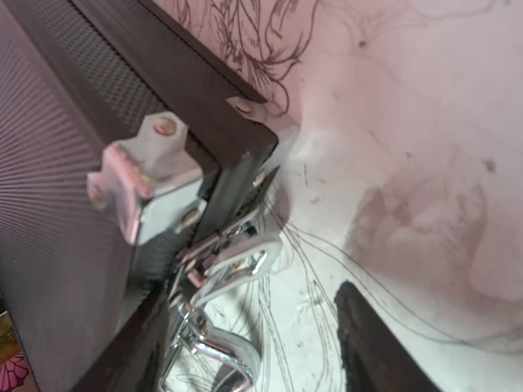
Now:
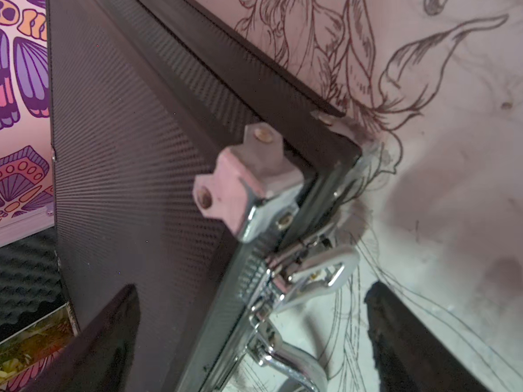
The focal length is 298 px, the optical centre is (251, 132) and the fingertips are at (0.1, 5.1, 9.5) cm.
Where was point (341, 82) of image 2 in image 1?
[235, 39]
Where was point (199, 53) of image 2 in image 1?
[102, 27]
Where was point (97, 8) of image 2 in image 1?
out of view
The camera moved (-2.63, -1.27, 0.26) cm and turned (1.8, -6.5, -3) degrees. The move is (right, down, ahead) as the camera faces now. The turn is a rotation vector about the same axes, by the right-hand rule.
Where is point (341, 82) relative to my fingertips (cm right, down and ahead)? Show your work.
Same point in image 1: (235, 39)
Lens distortion: small
With the camera's turn undone = (235, 39) rotated by (-1.8, 6.5, 3) degrees = (273, 49)
Disparity in x = 273 − 341 = -68 px
Pixels from centre = 273 − 251 = 22 px
Depth = (focal length × move right − pixels from centre × move ahead) ÷ disparity = (298 × (-2.63) − 22 × 0.26) ÷ (-68) = (-783.74 − 5.72) ÷ (-68) = -789.46 ÷ (-68) = 11.6 cm
Right of the camera = (x − centre x) × depth ÷ focal length = (341 − 251) × 11.6 ÷ 298 = 3.5 cm
Down from the camera = (y − centre y) × depth ÷ focal length = (82 − 132) × 11.6 ÷ 298 = -1.9 cm
Offset = (right, down, depth) − fingertips = (3.5, -1.9, 11.6) − (0.1, 5.1, 9.5) = (3.4, -7.0, 2.1) cm
Is that point where the fingertips would close? no
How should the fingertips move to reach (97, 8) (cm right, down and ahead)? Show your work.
Same point in image 1: out of view, so can't triangulate
Depth by eye ≈ 12.6 cm
Right of the camera ≈ -6.5 cm
Down from the camera ≈ -4.9 cm
Offset = (right, down, depth) − fingertips = (-6.5, -4.9, 12.6) − (0.1, 5.1, 9.5) = (-6.6, -10.0, 3.1) cm
Is that point where the fingertips would close? no
